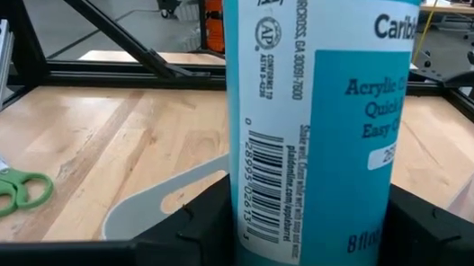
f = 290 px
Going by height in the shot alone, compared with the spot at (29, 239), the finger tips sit higher.
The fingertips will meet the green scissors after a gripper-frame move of 0.276 m left, 0.098 m down and 0.159 m forward.
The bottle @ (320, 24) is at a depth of 0.056 m.
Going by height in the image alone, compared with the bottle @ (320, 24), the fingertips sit lower.
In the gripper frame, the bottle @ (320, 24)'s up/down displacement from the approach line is 0.056 m up.
